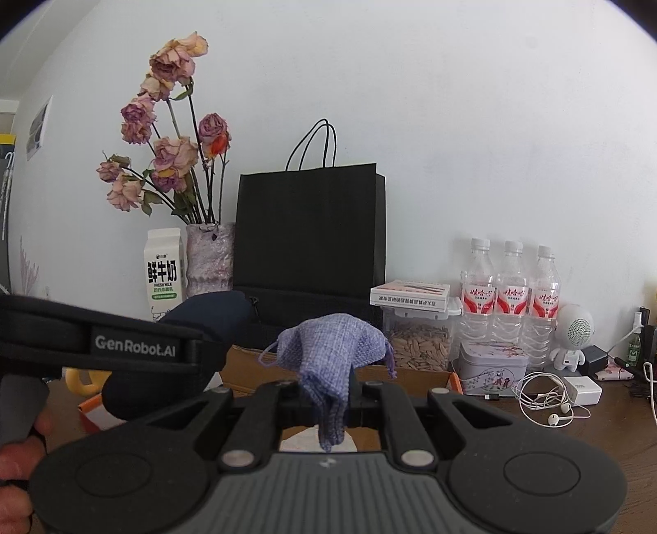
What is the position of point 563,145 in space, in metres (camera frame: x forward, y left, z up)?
(0.391, -0.439, 0.284)

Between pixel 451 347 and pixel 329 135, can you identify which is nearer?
pixel 451 347

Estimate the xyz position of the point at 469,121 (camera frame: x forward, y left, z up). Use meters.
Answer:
(0.445, -0.254, 0.318)

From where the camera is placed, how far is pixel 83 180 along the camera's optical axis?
0.814 m

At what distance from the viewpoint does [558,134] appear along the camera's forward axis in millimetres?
390

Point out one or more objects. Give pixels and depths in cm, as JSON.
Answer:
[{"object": "tin", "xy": [493, 368], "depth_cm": 38.2}, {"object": "box", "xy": [411, 376], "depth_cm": 32.9}, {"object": "purple woven drawstring pouch", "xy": [333, 357], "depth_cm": 10.1}]

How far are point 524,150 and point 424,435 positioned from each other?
0.571m

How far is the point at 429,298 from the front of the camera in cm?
35.5

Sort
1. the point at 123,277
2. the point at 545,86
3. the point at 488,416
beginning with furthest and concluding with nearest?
the point at 123,277
the point at 545,86
the point at 488,416

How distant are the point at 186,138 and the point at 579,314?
28.33 inches

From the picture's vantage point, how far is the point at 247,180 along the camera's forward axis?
491mm

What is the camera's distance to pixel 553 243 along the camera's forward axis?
17.16 inches

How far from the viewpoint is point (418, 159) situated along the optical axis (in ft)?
1.609

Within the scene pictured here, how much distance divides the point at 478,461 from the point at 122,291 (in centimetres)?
101.0

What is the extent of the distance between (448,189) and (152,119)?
0.535m

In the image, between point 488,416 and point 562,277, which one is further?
point 562,277

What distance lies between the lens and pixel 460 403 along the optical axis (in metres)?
0.080

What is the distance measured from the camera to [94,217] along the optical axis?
2.650 ft
